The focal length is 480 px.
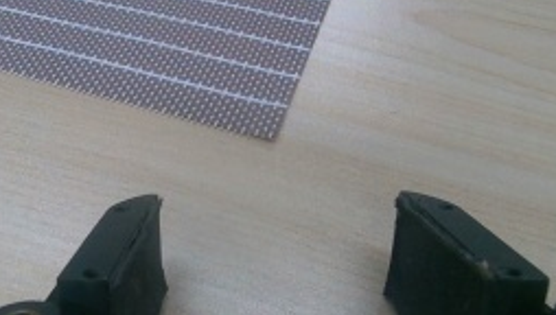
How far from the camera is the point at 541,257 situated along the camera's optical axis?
0.126 metres

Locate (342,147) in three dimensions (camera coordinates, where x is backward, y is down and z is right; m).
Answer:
(-0.139, -0.003, 0.018)

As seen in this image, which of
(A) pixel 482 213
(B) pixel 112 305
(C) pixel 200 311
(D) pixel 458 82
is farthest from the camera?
(D) pixel 458 82

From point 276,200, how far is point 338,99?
0.040 metres

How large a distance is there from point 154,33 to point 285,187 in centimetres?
7.1

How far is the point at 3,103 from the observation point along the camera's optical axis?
0.138m

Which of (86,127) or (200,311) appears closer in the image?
(200,311)

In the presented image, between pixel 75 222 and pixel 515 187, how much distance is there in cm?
12.0

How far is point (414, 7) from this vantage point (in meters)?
0.174

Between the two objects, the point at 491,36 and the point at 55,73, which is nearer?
the point at 55,73

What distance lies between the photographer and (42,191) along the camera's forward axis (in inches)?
4.86

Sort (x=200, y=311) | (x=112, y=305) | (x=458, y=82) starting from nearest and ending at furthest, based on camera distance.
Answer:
(x=112, y=305) < (x=200, y=311) < (x=458, y=82)

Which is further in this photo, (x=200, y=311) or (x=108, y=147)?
(x=108, y=147)

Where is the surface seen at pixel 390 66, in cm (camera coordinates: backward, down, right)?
(-15.8, -2.8, 3.5)

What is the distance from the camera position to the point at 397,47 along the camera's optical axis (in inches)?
6.41

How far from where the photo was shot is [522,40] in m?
0.169

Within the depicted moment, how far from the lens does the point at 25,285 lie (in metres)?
0.109

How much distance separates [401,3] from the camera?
0.574 feet

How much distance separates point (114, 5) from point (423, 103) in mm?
108

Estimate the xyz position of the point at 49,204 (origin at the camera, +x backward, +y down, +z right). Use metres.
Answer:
(-0.122, 0.013, -0.061)

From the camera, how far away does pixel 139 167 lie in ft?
0.427

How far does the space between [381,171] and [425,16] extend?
0.067 m

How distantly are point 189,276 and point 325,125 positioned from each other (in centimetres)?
6.0
